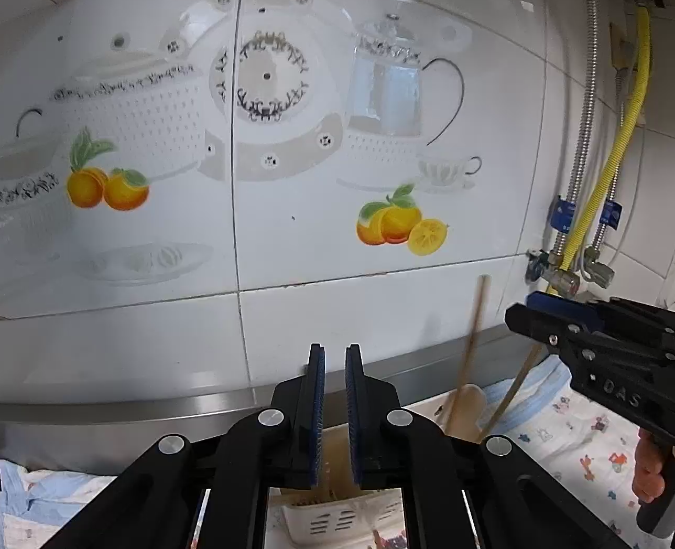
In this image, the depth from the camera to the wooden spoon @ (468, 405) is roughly 27.2 cm.
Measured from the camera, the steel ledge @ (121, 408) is 24.5 cm away.
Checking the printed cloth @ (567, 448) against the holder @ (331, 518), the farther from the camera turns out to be the printed cloth.
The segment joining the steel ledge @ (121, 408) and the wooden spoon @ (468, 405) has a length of 33.6 cm.
